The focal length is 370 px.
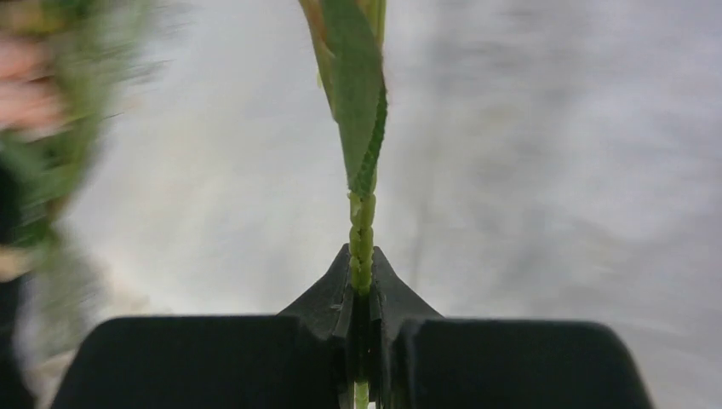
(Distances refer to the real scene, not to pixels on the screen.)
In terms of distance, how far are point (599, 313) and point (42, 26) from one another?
1.557 ft

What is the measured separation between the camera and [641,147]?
0.633 ft

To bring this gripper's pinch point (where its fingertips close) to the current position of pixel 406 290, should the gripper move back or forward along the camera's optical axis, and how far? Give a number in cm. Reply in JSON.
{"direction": "back", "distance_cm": 5.1}

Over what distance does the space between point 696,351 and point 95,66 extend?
1.573ft

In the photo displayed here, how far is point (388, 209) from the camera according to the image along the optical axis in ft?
0.80

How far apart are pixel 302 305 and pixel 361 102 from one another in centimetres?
5.3

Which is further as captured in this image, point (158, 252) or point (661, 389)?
point (158, 252)

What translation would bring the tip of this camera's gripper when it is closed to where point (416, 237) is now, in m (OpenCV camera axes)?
(0.035, 0.000, 0.090)

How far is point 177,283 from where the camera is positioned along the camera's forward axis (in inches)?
12.58

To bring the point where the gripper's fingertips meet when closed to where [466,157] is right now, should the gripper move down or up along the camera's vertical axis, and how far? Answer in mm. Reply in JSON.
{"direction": "up", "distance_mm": 49}

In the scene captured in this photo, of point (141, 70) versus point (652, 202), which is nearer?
point (652, 202)

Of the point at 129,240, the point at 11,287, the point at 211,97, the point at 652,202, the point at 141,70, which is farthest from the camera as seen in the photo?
the point at 11,287

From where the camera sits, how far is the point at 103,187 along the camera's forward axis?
339 mm

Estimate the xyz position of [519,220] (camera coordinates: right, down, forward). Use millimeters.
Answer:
(92, 7, 217)

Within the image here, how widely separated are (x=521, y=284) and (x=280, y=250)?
0.17 meters

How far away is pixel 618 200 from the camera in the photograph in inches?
7.84

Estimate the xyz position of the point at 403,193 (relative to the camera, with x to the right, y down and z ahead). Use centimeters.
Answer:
(2.5, -1.0, 23.9)

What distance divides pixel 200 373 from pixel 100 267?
0.41m

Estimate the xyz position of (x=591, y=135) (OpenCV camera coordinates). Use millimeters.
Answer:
(124, -40, 199)

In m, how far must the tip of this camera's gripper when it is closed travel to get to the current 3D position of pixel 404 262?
0.10

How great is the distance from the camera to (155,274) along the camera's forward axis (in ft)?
1.07

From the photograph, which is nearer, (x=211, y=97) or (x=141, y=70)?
(x=211, y=97)

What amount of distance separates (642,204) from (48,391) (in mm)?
581

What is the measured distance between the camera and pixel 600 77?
193mm

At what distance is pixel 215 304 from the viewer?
30.8cm

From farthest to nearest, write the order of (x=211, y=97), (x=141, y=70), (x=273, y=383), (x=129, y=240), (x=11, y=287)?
(x=11, y=287) > (x=129, y=240) > (x=141, y=70) > (x=211, y=97) > (x=273, y=383)

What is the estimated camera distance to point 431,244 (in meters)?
0.24
